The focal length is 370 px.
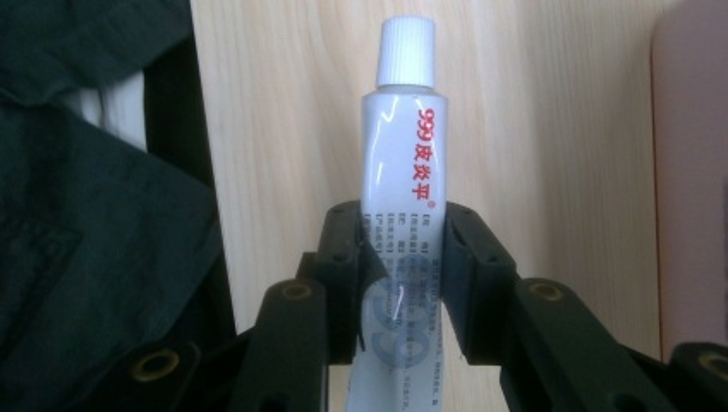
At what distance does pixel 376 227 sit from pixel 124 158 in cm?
19.6

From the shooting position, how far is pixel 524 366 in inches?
2.60

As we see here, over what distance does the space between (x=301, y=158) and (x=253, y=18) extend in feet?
0.186

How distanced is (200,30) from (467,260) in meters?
0.132

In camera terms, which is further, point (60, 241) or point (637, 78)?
point (60, 241)

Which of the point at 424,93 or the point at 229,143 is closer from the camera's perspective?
the point at 424,93

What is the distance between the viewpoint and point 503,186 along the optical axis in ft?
0.505

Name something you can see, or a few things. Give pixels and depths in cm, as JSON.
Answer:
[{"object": "white ointment tube", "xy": [404, 172], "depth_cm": 9.0}]

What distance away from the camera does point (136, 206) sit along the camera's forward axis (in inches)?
8.83

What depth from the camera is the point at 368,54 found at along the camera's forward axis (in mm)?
147

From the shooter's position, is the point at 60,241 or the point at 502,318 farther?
the point at 60,241

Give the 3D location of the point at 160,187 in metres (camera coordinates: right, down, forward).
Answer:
(-0.122, -0.011, 0.224)

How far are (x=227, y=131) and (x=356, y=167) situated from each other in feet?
0.172

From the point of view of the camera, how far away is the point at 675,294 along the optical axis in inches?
6.33

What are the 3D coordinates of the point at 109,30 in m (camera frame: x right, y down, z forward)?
(-0.147, -0.102, 0.215)

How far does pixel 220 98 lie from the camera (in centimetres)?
14.5

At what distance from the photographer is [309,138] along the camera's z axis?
148mm

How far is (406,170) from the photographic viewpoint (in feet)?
0.295
